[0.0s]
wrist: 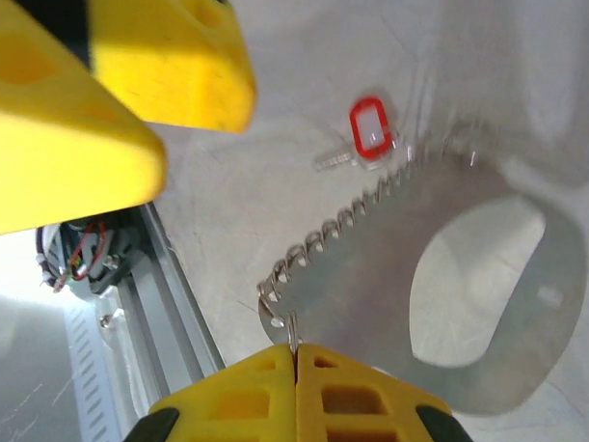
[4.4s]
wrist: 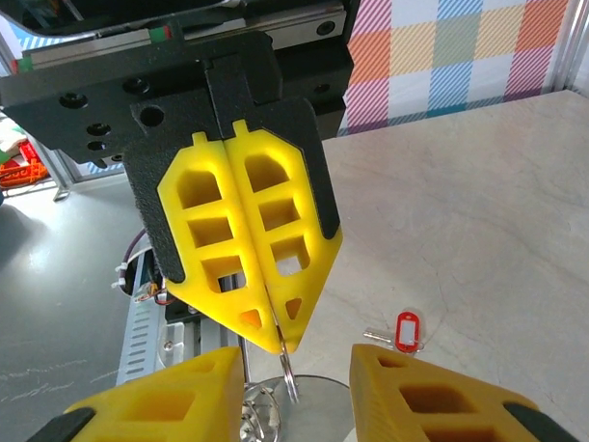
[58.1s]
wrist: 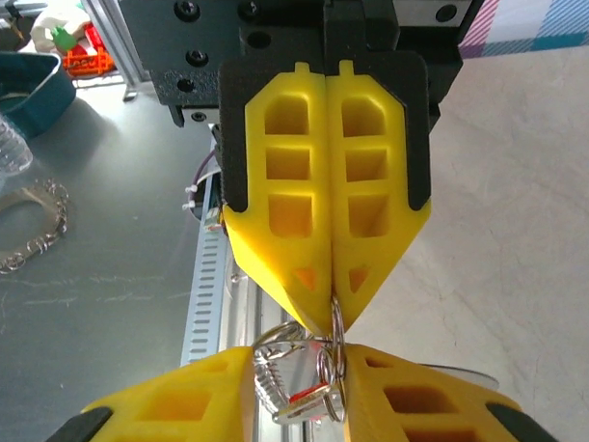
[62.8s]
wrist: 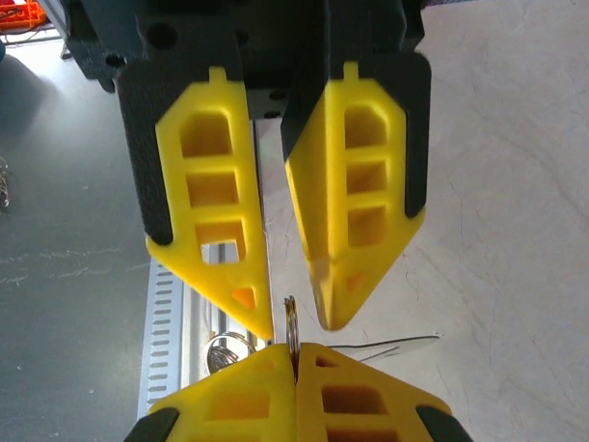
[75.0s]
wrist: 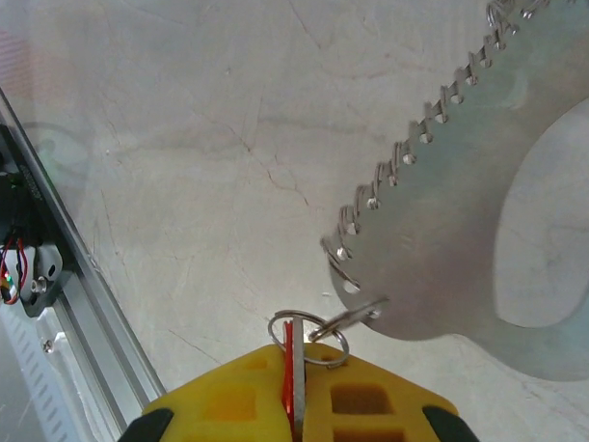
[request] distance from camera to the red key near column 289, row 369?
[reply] 7.4 centimetres
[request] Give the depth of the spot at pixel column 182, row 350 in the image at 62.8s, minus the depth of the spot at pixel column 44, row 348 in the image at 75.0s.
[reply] 8.5 centimetres
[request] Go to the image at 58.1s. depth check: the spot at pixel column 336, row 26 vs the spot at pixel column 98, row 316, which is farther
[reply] The spot at pixel column 98, row 316
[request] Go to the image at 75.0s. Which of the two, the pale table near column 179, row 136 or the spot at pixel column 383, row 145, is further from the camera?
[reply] The pale table near column 179, row 136
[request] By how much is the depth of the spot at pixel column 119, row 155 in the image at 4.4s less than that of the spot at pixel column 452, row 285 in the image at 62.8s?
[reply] 27.2 centimetres
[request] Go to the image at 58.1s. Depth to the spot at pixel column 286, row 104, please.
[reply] 9.1 centimetres
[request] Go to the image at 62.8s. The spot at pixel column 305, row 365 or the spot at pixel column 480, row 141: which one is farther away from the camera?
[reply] The spot at pixel column 480, row 141
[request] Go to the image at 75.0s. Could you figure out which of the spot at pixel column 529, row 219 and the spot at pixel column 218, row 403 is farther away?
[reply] The spot at pixel column 529, row 219
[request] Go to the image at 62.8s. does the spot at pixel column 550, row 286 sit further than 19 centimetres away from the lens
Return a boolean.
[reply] True
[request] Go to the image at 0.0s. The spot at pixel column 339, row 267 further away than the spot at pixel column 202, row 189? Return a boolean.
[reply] False
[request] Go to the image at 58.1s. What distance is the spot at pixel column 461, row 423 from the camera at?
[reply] 5.9 centimetres
